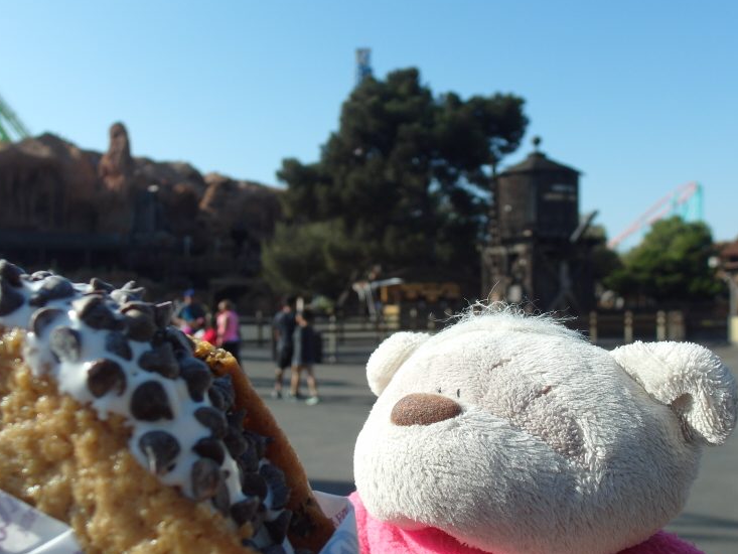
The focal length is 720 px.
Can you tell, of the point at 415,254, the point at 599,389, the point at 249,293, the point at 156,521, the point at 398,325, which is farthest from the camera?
the point at 249,293

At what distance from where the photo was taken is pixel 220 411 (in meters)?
0.83

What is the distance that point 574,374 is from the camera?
1.48m

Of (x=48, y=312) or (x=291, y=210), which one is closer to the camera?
(x=48, y=312)

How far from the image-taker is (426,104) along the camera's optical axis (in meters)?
30.5

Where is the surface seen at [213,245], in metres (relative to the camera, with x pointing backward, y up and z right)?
(-48.38, 2.14, -10.49)

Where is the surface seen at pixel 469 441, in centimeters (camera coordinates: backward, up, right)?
(-136, -31, 19)

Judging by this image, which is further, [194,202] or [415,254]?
[194,202]

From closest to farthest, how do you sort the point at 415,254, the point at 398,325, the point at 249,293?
1. the point at 398,325
2. the point at 415,254
3. the point at 249,293

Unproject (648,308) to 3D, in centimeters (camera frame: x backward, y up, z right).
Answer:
(-2549, -111, 971)

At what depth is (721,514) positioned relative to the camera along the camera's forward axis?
4817 mm

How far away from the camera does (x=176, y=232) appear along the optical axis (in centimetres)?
4873

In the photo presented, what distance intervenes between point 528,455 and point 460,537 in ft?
0.69

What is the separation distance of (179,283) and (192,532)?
1701 inches

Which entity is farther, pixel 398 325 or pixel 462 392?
pixel 398 325

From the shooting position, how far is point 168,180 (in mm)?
50154

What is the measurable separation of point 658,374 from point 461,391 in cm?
39

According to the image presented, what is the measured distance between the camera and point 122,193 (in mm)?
43598

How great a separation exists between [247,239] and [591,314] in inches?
1274

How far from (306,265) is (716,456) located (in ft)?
75.7

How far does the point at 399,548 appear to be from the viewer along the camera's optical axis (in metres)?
1.58

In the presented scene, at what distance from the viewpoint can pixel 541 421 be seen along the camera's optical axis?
55.7 inches

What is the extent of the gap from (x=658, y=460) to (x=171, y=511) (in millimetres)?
1038
